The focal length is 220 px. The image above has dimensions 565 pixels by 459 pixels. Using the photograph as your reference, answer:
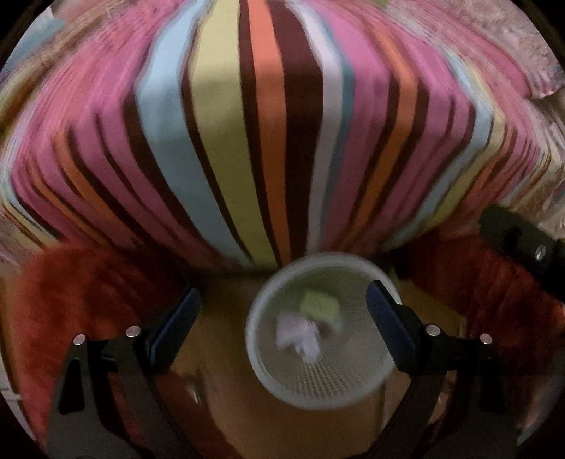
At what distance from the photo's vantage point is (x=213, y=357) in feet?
1.505

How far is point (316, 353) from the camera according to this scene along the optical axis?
40.1cm

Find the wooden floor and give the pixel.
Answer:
(317, 430)

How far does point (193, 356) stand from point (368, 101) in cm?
60.4

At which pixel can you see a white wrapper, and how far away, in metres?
[291, 329], 0.406 metres

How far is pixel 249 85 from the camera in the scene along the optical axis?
0.105 meters

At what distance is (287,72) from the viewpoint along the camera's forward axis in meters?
0.102

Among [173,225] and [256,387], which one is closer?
[173,225]

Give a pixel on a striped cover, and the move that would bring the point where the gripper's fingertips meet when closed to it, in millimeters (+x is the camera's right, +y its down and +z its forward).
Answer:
(275, 141), offset (-4, -95, 9)

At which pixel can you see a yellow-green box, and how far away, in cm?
(319, 303), 45.3 cm

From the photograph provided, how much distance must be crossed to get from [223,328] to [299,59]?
540mm

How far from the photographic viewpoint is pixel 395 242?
0.356 m

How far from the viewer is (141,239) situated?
0.745 feet

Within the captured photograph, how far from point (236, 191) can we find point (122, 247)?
0.200m

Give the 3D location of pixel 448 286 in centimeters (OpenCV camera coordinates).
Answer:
(29.2, 10.0, 28.9)

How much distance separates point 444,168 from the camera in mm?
174

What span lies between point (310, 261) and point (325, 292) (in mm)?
174

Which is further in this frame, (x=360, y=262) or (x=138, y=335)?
(x=360, y=262)

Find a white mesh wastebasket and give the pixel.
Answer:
(265, 367)

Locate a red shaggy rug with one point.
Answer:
[81, 292]

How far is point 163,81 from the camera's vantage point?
0.094 metres

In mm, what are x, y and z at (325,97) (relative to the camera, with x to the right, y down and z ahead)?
(26, -81, 114)

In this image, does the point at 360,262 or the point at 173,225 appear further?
the point at 360,262
